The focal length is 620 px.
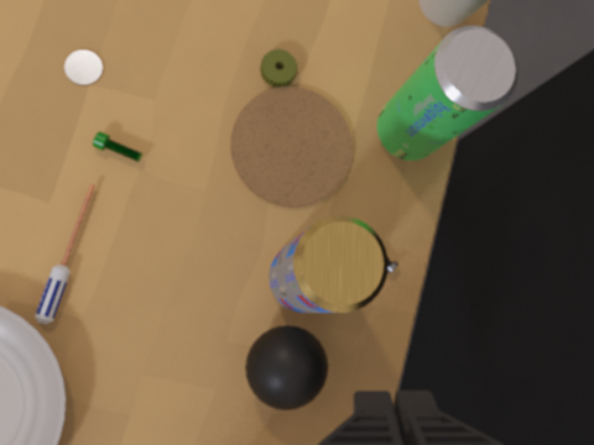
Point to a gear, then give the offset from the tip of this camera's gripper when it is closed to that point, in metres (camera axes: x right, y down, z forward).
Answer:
[281, 62], offset (-0.037, -0.172, 0.312)

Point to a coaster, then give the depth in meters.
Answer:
[291, 146], 0.473 meters

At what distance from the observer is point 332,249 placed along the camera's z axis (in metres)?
0.334

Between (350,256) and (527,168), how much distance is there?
61.4 centimetres

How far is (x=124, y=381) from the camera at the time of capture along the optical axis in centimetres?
43.6

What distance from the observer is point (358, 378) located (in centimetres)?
46.0

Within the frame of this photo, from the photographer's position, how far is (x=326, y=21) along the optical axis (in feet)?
1.629

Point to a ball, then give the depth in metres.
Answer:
(286, 367), 0.398 metres

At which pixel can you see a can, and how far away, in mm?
[331,267], 332 mm

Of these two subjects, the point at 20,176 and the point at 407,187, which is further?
the point at 407,187

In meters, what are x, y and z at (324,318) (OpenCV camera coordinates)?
(0.021, 0.071, 0.463)

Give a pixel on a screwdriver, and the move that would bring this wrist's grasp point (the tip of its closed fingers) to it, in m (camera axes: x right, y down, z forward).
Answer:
(60, 275), offset (-0.185, -0.014, 0.265)

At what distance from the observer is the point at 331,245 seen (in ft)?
1.095

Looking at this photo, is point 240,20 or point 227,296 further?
point 240,20

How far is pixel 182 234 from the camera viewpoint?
0.456m

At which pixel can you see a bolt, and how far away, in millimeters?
(114,146), 449 millimeters

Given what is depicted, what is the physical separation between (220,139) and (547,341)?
0.447 meters

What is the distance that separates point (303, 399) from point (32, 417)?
17.8cm

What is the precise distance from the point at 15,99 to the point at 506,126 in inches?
29.82

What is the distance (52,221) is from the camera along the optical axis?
1.456 feet

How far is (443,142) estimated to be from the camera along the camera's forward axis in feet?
1.432

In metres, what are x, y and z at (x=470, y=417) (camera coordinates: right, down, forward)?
(0.230, 0.258, 0.813)
